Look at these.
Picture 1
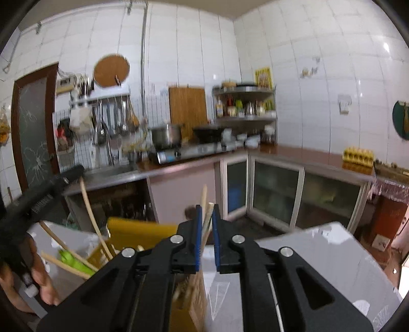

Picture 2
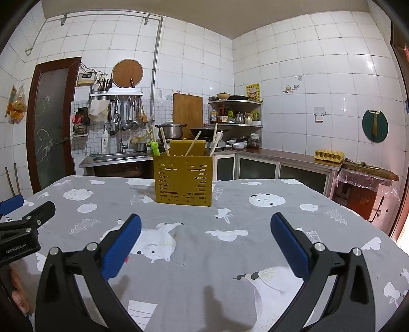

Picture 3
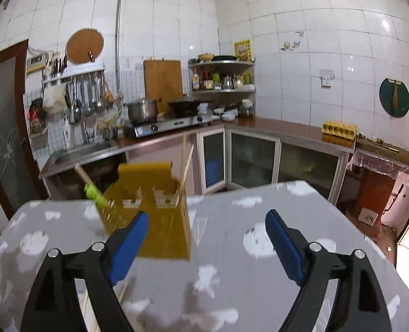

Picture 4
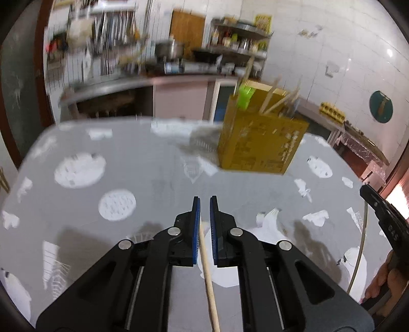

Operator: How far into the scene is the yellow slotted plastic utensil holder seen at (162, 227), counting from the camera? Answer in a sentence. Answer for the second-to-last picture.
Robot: The camera is 0.26 m from the yellow slotted plastic utensil holder seen at (162, 227).
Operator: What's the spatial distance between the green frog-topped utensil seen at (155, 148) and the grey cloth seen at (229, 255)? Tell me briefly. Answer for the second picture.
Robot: approx 0.30 m
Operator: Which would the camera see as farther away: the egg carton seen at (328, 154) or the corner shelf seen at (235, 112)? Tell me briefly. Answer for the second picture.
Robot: The corner shelf.
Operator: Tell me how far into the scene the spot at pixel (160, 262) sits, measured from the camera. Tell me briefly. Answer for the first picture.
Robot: Estimated at 0.06 m.
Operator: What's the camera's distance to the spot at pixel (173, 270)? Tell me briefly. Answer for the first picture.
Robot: Depth: 0.06 m.
